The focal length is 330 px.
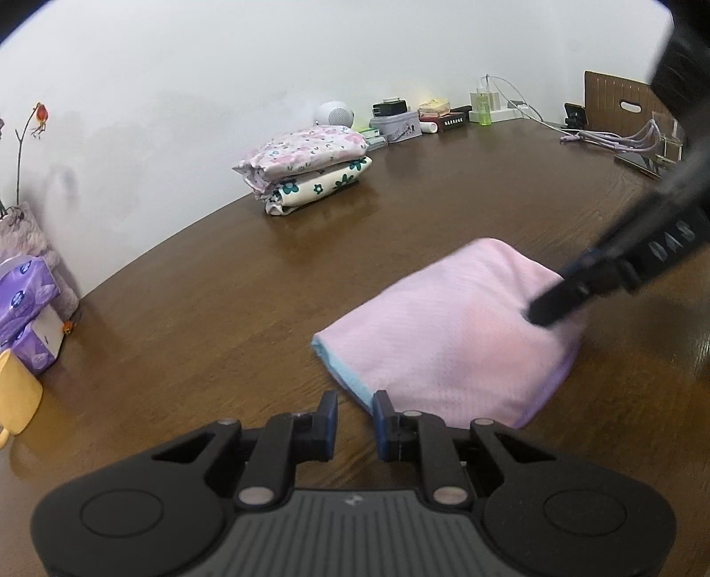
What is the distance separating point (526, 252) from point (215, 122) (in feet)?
1.984

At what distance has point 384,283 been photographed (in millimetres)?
275

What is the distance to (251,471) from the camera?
6.8 cm

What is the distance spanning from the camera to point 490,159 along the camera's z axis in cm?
47.0

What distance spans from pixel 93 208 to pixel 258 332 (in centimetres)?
52.5

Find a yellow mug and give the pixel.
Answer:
(16, 395)

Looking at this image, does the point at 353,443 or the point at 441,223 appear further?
the point at 441,223

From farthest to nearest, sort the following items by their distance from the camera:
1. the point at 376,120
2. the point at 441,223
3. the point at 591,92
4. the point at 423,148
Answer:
the point at 591,92 → the point at 376,120 → the point at 423,148 → the point at 441,223

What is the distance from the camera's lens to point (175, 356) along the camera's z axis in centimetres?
27.0

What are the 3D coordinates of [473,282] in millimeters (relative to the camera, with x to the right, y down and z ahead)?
(68, -23, 180)

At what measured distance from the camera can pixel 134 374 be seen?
266 millimetres

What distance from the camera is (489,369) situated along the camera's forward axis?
0.159m

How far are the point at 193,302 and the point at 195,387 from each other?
13.6 cm

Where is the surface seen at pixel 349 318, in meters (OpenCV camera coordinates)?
(-0.003, -0.001, 0.195)

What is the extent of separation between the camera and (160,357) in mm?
276

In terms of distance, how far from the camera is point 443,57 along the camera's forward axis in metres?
0.689

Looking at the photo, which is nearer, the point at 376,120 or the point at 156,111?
the point at 156,111

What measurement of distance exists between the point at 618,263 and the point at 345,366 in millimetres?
141
